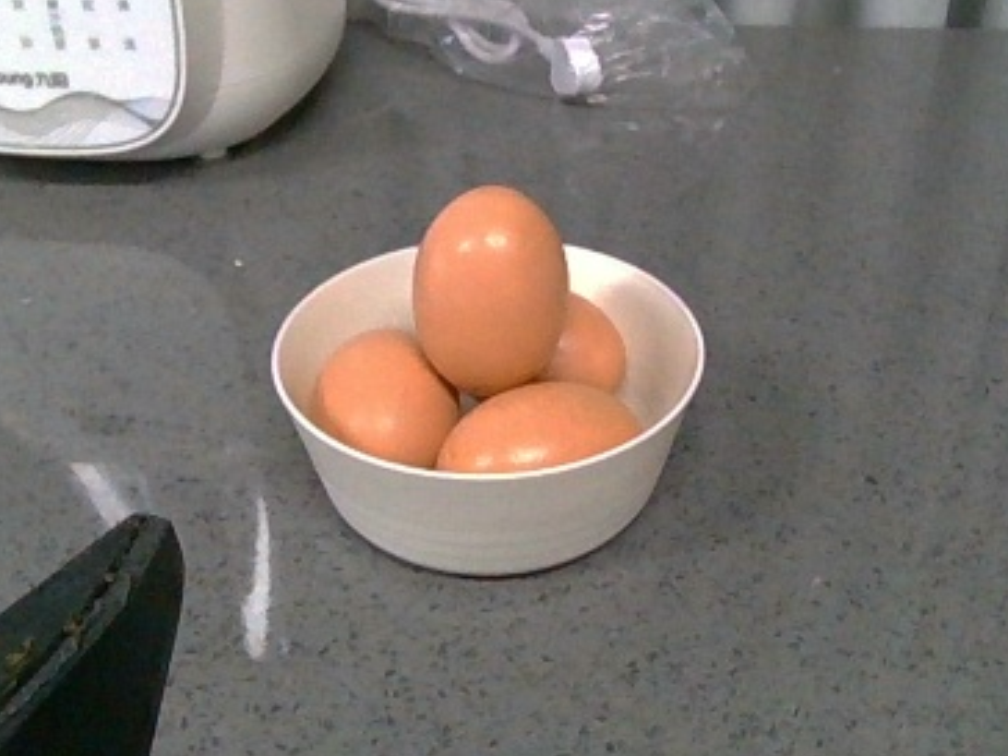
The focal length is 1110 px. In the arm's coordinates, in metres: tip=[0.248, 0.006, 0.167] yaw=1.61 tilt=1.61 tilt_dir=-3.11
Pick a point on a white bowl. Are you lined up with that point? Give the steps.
White bowl: pixel (433, 519)
Spot straight below the gripper: below the picture
Error right in the picture ≈ -0.032 m
Error up in the picture ≈ 0.139 m
Picture right, in the arm's axes = (cos(yaw), sin(yaw)) = (cos(1.61), sin(1.61)) = (-0.039, 0.999)
Picture up, in the arm's axes = (-sin(yaw), cos(yaw)) = (-0.999, -0.039)
Move = error right × picture right + error up × picture up = -0.032 × (-0.039, 0.999) + 0.139 × (-0.999, -0.039) = (-0.138, -0.037) m
Target = tip + move = (0.248, 0.006) + (-0.138, -0.037) = (0.110, -0.031) m
Length of the move = √((-0.138)² + (-0.037)²) = 0.143 m
Lined up (within 0.02 m)? 0.143 ≥ 0.02, so no
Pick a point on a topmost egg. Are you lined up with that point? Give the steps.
Topmost egg: pixel (494, 278)
Spot straight below the gripper: below the picture
Error right in the picture ≈ -0.016 m
Error up in the picture ≈ 0.179 m
Picture right, in the arm's axes = (cos(yaw), sin(yaw)) = (cos(1.61), sin(1.61)) = (-0.039, 0.999)
Picture up, in the arm's axes = (-sin(yaw), cos(yaw)) = (-0.999, -0.039)
Move = error right × picture right + error up × picture up = -0.016 × (-0.039, 0.999) + 0.179 × (-0.999, -0.039) = (-0.178, -0.023) m
Target = tip + move = (0.248, 0.006) + (-0.178, -0.023) = (0.070, -0.017) m
Length of the move = √((-0.178)² + (-0.023)²) = 0.179 m
Lined up (within 0.02 m)? 0.179 ≥ 0.02, so no
